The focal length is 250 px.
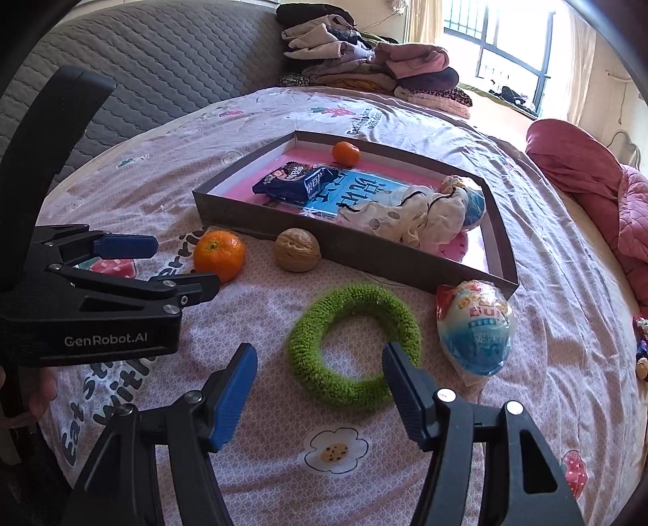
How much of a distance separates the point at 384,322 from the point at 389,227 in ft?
0.22

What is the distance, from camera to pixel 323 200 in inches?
9.81

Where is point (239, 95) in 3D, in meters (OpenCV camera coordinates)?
(-0.356, -0.820, 0.814)

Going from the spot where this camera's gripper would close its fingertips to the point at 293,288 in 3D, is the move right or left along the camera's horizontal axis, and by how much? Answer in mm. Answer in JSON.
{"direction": "left", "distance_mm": 20}

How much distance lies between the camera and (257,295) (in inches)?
6.47

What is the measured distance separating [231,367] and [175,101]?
3.002 ft

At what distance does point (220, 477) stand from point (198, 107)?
1.02 metres

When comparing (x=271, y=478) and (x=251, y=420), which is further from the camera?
(x=251, y=420)

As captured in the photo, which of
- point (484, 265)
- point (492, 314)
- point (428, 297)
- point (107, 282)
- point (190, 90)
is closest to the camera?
point (107, 282)

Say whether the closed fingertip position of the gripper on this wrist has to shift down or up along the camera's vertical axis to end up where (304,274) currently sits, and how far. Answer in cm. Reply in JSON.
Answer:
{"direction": "up", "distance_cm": 4.3}

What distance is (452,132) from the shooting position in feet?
1.63

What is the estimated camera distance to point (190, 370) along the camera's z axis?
0.13 metres

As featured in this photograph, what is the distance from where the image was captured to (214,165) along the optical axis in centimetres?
29.9

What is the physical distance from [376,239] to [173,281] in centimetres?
13.1

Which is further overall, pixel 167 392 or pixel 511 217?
pixel 511 217

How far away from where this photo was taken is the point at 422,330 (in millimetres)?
154

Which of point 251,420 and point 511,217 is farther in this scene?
point 511,217

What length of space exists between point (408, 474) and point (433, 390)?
64 mm

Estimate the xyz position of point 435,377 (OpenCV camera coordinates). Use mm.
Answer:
(70, 58, 133)

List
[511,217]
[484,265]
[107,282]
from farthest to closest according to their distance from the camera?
[511,217], [484,265], [107,282]

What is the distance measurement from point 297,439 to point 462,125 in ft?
2.86

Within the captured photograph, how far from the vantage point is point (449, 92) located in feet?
2.60

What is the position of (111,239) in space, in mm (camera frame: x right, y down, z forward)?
(-151, -31, 129)

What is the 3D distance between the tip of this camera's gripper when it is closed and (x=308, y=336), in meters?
0.01

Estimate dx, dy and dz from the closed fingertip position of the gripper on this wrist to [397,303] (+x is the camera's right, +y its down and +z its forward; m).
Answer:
(0.044, -0.025, 0.013)

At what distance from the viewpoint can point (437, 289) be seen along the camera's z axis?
16.7 centimetres

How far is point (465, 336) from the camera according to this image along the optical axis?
11.4 cm
